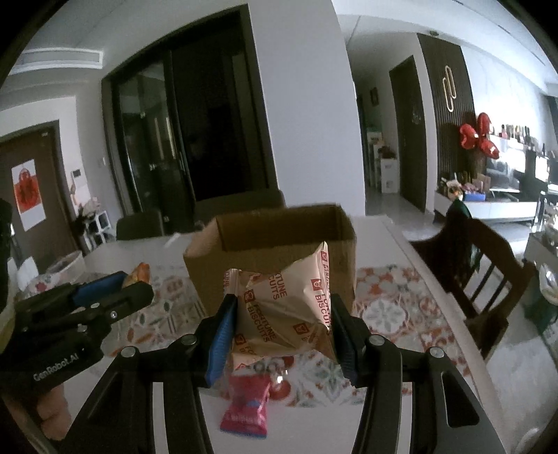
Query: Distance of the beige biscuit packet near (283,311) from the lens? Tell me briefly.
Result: That's 9.7 cm.
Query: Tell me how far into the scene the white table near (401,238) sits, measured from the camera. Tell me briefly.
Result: Looks like 51.0 cm.
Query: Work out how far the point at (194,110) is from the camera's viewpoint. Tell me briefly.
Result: Looks like 135.5 cm.
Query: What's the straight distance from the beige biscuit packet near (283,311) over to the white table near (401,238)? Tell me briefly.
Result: Estimated: 52.1 cm.
